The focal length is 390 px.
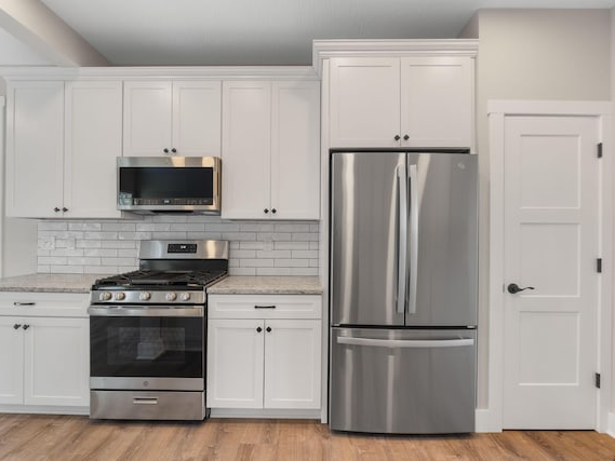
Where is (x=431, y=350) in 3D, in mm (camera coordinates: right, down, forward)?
(766, 739, 2423)

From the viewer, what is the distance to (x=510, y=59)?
2594 mm

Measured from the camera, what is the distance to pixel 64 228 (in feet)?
11.0

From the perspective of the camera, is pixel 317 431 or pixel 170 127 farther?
pixel 170 127

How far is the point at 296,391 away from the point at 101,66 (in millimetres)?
3068

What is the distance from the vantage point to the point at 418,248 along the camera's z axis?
95.0 inches

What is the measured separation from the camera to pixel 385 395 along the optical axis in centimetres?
242

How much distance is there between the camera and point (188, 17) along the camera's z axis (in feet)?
8.93

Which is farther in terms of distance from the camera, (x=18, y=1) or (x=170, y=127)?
(x=170, y=127)

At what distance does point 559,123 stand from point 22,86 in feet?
12.7

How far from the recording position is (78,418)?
8.76 ft

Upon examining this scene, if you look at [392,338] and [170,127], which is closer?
[392,338]

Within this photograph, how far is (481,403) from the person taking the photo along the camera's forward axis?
2.57 meters

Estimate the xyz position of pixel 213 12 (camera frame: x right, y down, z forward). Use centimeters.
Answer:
(-64, -148, 265)

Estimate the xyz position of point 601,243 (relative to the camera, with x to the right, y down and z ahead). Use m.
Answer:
(1.90, 0.08, 2.55)

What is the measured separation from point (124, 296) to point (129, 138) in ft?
4.00

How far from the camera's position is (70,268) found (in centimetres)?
334

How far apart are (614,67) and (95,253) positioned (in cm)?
406

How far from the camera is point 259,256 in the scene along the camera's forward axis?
3319 mm

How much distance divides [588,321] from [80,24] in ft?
13.3

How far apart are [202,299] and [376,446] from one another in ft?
4.62
